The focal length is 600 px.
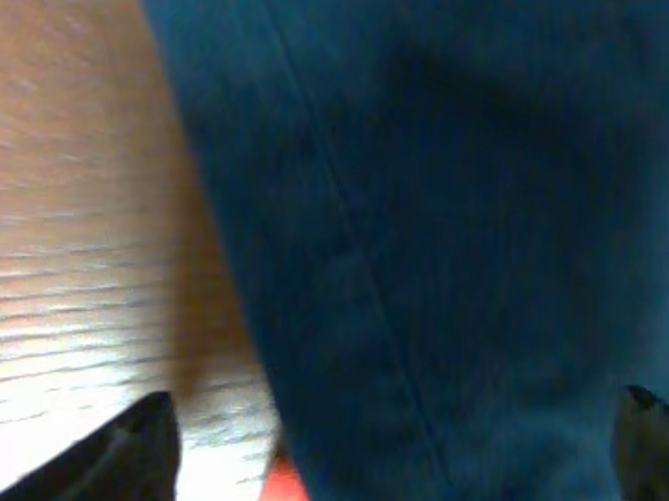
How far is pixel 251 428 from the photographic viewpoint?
0.397ft

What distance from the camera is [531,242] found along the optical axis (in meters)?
0.12

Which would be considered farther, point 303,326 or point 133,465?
point 303,326

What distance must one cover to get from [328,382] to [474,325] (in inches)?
1.20

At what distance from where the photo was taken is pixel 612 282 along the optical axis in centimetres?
12.0

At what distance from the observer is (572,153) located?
115mm

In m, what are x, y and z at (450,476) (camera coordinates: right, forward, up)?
(0.023, 0.119, -0.045)

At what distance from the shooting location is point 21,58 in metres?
0.11

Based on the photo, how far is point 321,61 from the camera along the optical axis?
111 millimetres

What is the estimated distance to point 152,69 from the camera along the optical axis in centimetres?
11.1

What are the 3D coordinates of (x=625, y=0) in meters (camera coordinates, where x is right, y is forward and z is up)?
(0.058, 0.111, 0.050)

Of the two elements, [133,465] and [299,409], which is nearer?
[133,465]

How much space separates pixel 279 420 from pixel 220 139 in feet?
0.18

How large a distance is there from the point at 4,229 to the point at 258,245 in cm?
4.5

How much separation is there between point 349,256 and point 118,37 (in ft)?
0.19

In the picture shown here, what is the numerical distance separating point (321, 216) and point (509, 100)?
43 mm

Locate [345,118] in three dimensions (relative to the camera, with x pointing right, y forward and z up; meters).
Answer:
(0.002, 0.111, 0.025)

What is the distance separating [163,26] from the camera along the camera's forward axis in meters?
0.11

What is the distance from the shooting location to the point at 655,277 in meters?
0.12
